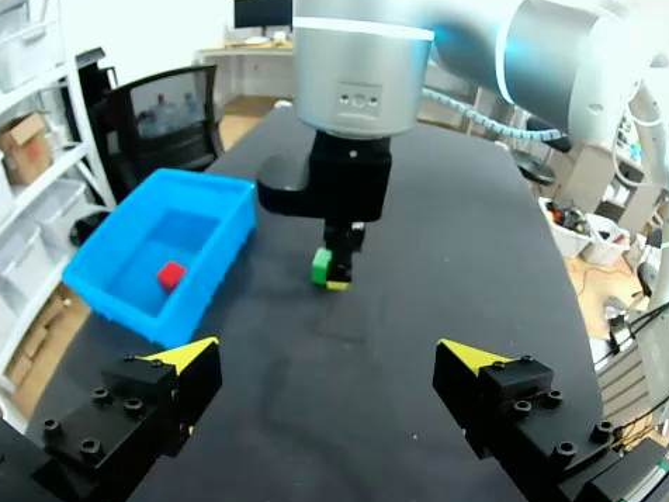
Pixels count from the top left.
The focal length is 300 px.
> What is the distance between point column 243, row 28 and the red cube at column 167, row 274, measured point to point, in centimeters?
346 centimeters
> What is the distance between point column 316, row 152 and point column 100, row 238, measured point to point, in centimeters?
29 centimeters
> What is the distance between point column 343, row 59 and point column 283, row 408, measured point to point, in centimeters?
28 centimeters
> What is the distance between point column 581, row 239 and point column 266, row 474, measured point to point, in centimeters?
187 centimeters
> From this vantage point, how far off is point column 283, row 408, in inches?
10 inches
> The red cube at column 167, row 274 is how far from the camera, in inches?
12 inches
